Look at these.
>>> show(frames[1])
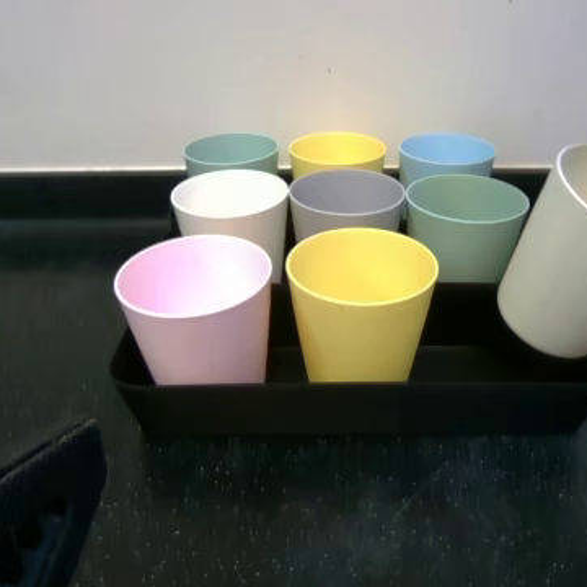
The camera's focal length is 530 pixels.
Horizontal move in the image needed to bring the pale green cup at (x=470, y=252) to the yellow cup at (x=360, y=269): left.
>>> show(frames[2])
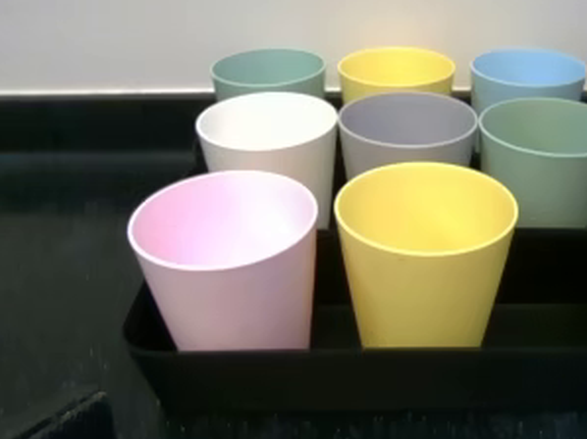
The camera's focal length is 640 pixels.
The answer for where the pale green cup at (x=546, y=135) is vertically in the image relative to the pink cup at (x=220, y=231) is up.
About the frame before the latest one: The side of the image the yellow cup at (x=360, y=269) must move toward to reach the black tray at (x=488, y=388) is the right.
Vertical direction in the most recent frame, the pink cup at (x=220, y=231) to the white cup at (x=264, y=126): up.
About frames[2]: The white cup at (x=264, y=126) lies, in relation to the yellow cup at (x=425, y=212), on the left side of it in the image.
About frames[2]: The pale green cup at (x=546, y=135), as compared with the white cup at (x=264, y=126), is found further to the right in the image.
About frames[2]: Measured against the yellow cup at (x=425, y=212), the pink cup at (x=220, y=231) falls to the left in the image.
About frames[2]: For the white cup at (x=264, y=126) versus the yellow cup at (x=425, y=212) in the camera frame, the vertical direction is up.
